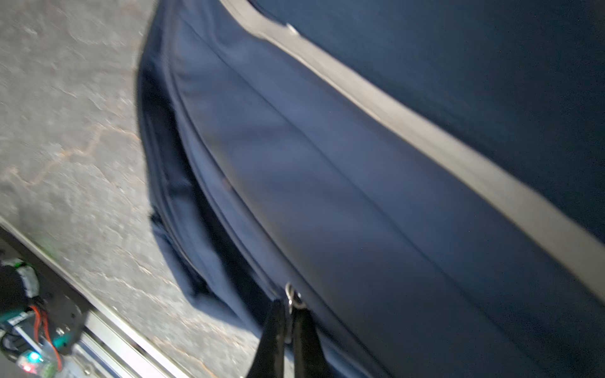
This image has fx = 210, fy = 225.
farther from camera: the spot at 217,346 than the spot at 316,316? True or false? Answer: True.
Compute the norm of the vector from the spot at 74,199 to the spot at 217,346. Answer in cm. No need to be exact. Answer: About 23 centimeters.
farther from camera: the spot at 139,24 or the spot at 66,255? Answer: The spot at 66,255.
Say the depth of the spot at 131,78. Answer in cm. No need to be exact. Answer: About 22 centimeters.
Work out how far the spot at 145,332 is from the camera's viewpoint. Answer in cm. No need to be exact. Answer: About 23 centimeters.
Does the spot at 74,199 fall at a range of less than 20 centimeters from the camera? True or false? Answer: False.
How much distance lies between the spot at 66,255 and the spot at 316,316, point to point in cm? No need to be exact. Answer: About 33 centimeters.
